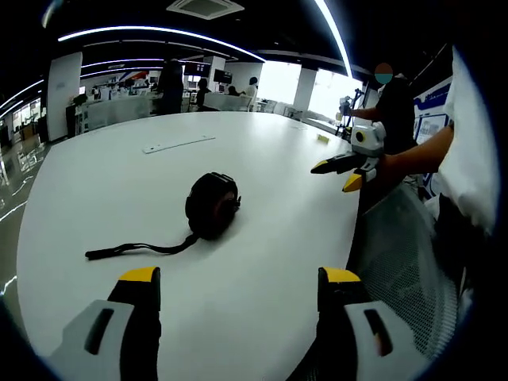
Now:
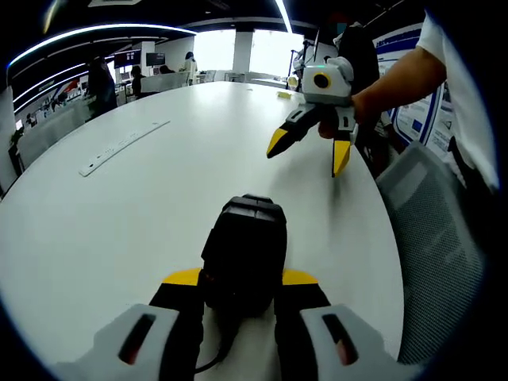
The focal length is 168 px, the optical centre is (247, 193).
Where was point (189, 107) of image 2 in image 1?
[236, 131]
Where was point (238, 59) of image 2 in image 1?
[300, 95]
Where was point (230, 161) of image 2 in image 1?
[244, 172]
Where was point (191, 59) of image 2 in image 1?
[255, 85]
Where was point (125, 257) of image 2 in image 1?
[159, 195]
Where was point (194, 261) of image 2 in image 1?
hidden
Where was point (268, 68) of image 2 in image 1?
[326, 111]
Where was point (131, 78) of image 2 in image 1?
[197, 89]
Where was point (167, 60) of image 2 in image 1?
[234, 81]
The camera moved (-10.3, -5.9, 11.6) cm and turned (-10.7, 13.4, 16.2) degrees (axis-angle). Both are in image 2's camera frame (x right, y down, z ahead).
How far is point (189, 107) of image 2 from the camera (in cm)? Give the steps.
Match in image 1: (236, 131)
Lens distortion: too large to triangulate
Depth by eye ~ 56.4 cm
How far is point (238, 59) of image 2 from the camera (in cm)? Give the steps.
Match in image 1: (300, 95)
Lens distortion: too large to triangulate
Depth by eye ~ 429.4 cm
